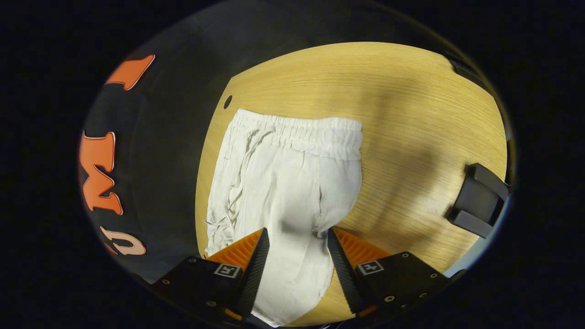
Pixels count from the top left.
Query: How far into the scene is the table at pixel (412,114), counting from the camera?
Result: about 9.3 centimeters
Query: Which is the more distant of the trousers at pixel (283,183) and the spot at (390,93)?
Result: the trousers at pixel (283,183)
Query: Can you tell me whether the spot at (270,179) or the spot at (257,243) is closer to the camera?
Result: the spot at (257,243)
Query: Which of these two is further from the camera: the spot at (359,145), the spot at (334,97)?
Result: the spot at (334,97)
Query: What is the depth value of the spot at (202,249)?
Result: about 54.3 centimeters
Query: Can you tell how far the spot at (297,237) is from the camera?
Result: about 15.3 centimeters
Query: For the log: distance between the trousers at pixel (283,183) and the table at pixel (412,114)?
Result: about 16.6 centimeters
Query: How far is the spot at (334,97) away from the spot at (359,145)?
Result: about 7.7 centimeters
